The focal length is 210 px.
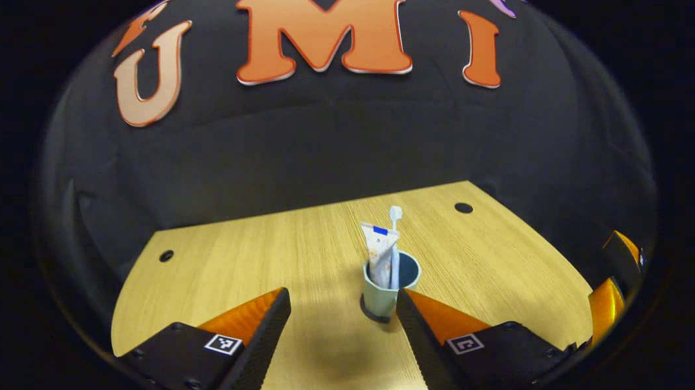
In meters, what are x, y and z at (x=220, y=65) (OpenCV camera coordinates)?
(-0.248, -0.302, 0.284)

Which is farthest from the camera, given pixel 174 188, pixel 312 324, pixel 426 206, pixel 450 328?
pixel 426 206

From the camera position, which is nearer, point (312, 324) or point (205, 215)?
point (312, 324)

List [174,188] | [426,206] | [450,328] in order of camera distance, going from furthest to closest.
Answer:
[426,206] → [174,188] → [450,328]

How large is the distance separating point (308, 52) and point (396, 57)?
0.18 meters

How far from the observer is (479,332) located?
6.2 centimetres

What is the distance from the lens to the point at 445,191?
0.61 meters

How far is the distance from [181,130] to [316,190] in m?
0.37

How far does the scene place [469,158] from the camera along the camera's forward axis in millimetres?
532

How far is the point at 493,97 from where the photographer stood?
416mm

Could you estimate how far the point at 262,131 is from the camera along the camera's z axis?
40.0 centimetres

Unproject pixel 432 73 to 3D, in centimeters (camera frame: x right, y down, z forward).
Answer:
(19.7, -31.6, 37.6)

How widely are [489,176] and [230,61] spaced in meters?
0.79

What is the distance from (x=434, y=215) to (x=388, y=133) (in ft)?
0.89

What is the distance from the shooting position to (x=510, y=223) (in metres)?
0.47

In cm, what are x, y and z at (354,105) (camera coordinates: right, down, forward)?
(1.6, -21.8, 41.1)

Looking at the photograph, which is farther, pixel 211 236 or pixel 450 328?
pixel 211 236

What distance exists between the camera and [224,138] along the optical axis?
15.06 inches

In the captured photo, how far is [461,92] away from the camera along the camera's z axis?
407 millimetres

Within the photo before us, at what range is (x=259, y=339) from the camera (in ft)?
0.23

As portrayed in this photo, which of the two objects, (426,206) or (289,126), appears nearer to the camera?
(289,126)

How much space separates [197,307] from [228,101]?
1.646ft

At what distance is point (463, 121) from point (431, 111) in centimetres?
10.8
